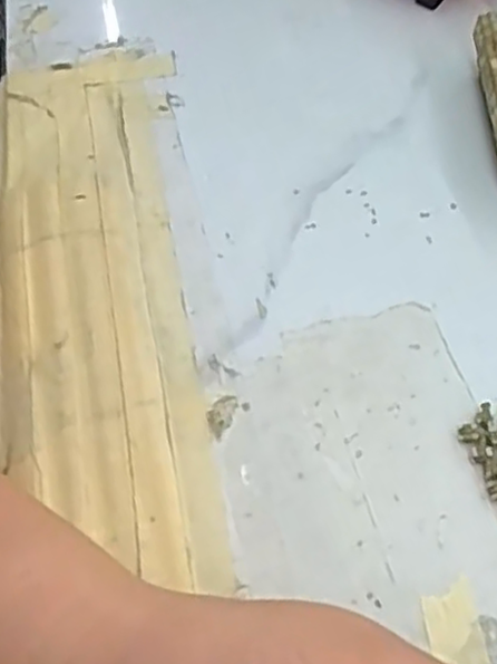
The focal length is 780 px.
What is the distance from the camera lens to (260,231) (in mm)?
297

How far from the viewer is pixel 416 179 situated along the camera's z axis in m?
0.312

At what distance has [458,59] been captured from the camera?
35.5 centimetres

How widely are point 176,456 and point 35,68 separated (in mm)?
202

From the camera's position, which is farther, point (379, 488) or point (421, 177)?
point (421, 177)

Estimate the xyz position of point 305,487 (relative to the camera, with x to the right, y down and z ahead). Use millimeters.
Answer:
(18, 46, 245)

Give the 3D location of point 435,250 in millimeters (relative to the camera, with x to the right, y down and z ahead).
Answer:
(71, -31, 294)

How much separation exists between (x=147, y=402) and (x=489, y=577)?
0.112 m

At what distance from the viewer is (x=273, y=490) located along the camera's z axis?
24.3cm

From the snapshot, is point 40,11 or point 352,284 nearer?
point 352,284

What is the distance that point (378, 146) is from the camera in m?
0.323

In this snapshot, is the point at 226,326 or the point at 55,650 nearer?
the point at 55,650

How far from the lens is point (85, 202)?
0.293 meters

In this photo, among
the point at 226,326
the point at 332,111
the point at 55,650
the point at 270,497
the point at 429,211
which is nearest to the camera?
the point at 55,650

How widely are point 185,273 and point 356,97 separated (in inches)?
4.89

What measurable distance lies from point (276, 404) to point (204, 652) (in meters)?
0.118

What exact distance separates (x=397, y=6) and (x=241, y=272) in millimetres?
186

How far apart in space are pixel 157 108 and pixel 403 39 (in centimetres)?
12.8

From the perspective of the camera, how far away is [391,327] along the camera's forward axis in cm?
27.4

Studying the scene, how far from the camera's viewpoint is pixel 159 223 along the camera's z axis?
29.7cm

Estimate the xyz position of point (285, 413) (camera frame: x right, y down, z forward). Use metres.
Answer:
(0.012, 0.025, 0.256)

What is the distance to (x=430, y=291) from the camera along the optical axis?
0.928 feet

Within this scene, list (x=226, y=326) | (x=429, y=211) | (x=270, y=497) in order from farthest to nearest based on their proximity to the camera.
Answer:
(x=429, y=211), (x=226, y=326), (x=270, y=497)
